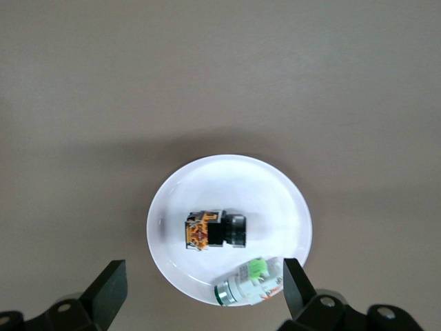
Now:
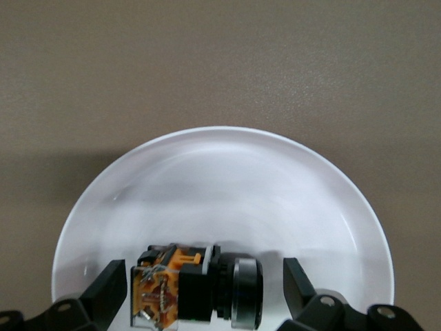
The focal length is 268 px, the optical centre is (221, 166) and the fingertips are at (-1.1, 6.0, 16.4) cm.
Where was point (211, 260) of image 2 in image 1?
[222, 217]
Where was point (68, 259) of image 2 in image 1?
[153, 216]
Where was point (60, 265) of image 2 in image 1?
[150, 219]
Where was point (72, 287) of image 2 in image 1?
[154, 229]
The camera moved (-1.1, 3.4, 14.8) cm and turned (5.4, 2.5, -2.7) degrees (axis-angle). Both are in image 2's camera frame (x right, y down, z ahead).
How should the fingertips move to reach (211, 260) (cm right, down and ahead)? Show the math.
In image 1: (222, 217)
Lens distortion: small
With the camera's turn undone = (222, 217) rotated by (-5.4, -2.5, 2.7) degrees = (207, 244)
Disparity in y = 244 - 260 = -16 px
Pixels from centre = 244 - 166 = 78 px
Depth = (focal length * move down - pixels from centre * move ahead) / disparity = (268 * 3.4 - 78 * 14.8) / (-16) = (911.2 - 1154.4) / (-16) = -243.2 / (-16) = 15.2 cm
Right of the camera = (x - centre x) * depth / focal length = (211 - 221) * 15.2 / 268 = -0.6 cm
Down from the camera = (y - centre y) * depth / focal length = (260 - 166) * 15.2 / 268 = 5.3 cm
Offset = (right, down, depth) - fingertips = (-0.6, 5.3, 15.2) - (-1.1, 6.0, 16.4) = (0.5, -0.7, -1.2) cm
Between the fingers? yes
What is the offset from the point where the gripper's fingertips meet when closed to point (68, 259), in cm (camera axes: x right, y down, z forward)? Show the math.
In image 1: (153, 216)
Lens distortion: small
With the camera's turn undone = (153, 216) rotated by (-5.4, -2.5, 2.7) degrees = (136, 240)
Disparity in x = 136 - 68 = 68 px
Pixels from centre = 136 - 221 = -85 px
Depth = (focal length * move right - pixels from centre * move ahead) / disparity = (268 * (-1.1) - (-85) * 14.8) / 68 = (-294.8 - (-1258)) / 68 = 963.2 / 68 = 14.2 cm
Right of the camera = (x - centre x) * depth / focal length = (68 - 221) * 14.2 / 268 = -8.1 cm
Down from the camera = (y - centre y) * depth / focal length = (259 - 166) * 14.2 / 268 = 4.9 cm
Offset = (right, down, depth) - fingertips = (-8.1, 4.9, 14.2) - (-1.1, 6.0, 16.4) = (-7.0, -1.1, -2.2) cm
Between the fingers? no
